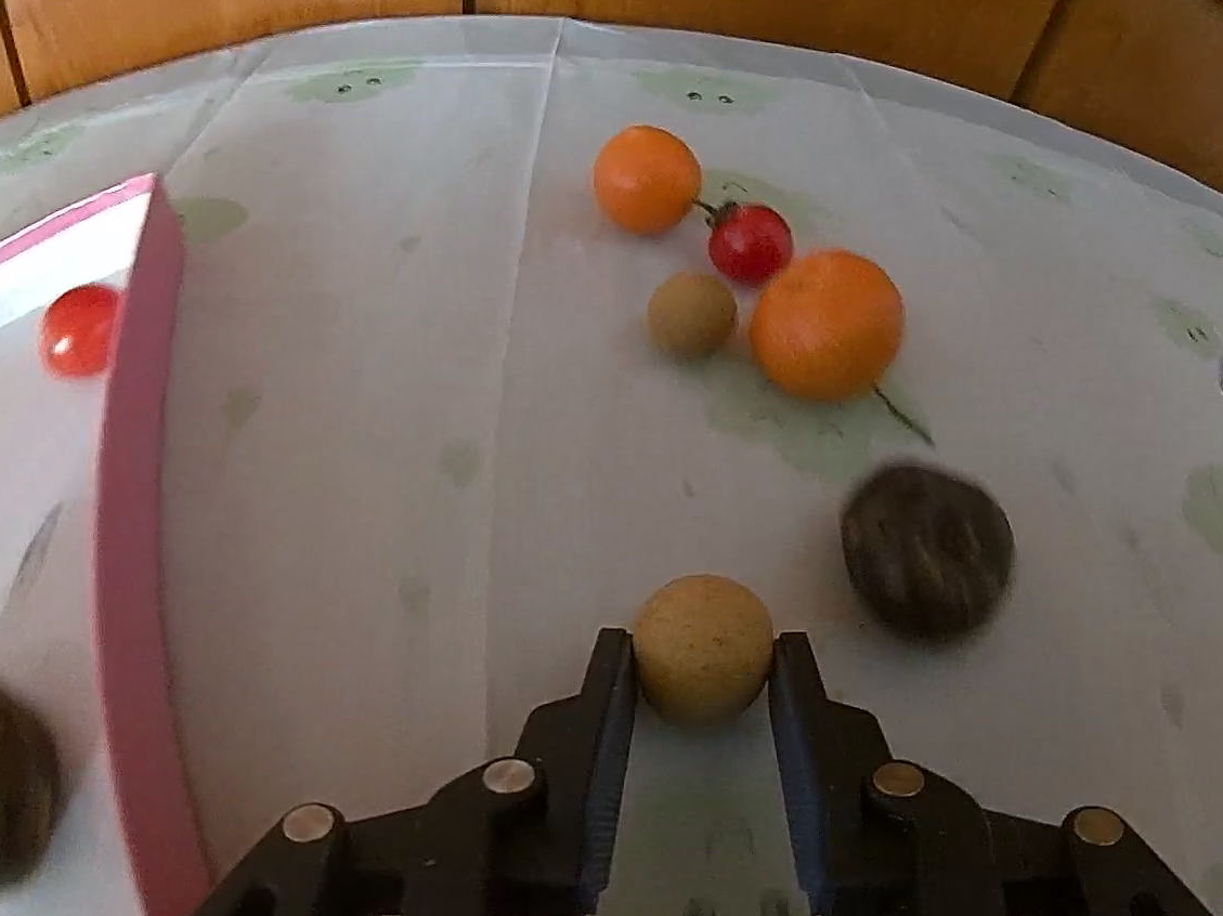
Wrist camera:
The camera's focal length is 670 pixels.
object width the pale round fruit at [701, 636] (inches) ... 0.9
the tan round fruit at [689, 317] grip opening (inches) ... 0.9
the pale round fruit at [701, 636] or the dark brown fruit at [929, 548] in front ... pale round fruit
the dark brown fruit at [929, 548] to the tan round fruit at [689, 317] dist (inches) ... 3.3
